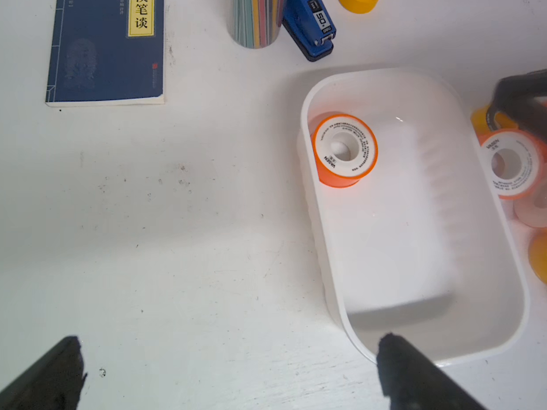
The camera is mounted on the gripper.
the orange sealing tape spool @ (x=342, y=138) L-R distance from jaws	11.0 cm right.
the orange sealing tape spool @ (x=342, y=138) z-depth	31.6 cm.
